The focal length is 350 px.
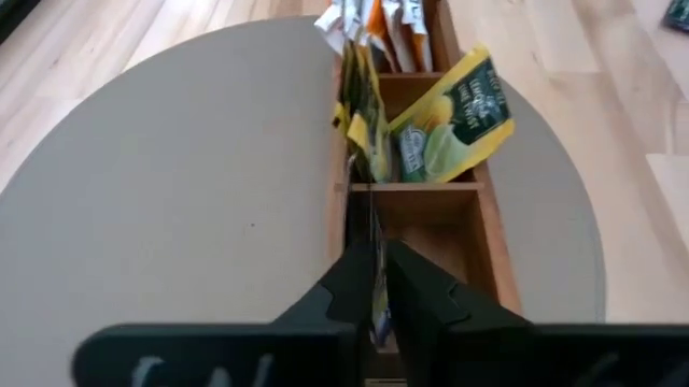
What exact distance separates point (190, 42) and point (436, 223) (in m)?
0.27

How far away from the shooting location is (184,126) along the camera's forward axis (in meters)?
0.25

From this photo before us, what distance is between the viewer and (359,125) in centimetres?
14.6

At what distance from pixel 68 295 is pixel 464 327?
22.3 cm

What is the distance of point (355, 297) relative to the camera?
0.225ft

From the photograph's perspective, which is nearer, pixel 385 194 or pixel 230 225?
pixel 385 194

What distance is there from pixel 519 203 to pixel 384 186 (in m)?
0.10

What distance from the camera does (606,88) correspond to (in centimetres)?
25.8

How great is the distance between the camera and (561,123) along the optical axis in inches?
9.56

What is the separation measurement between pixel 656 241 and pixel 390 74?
17.9cm

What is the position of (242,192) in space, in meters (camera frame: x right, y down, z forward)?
(-0.067, -0.002, 0.222)

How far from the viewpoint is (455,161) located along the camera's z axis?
174mm

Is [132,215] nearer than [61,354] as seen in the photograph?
No

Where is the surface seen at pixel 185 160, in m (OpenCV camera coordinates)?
(-0.110, -0.025, 0.236)

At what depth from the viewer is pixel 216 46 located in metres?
0.30

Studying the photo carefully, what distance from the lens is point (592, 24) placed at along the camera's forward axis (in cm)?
29.7

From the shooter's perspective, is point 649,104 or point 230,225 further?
point 649,104
